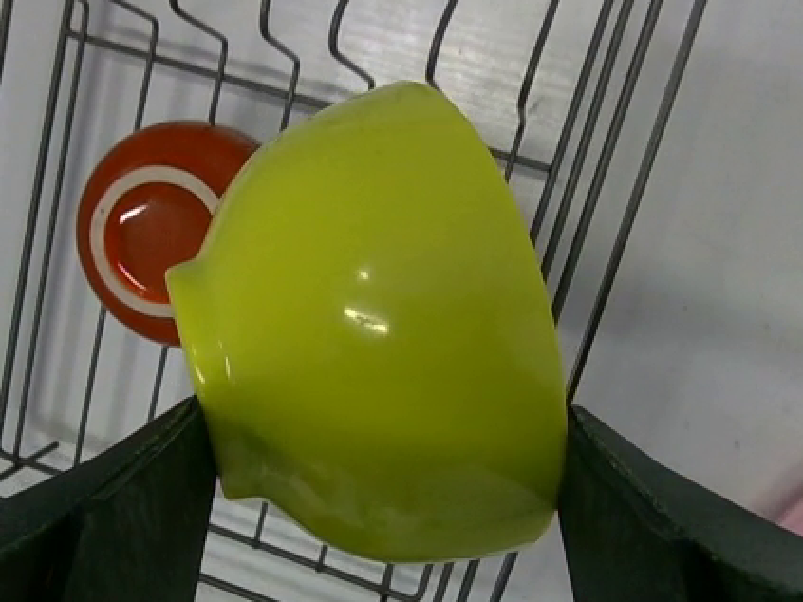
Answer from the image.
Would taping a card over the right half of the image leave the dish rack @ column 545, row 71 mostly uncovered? no
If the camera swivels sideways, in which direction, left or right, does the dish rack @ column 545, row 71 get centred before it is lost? right
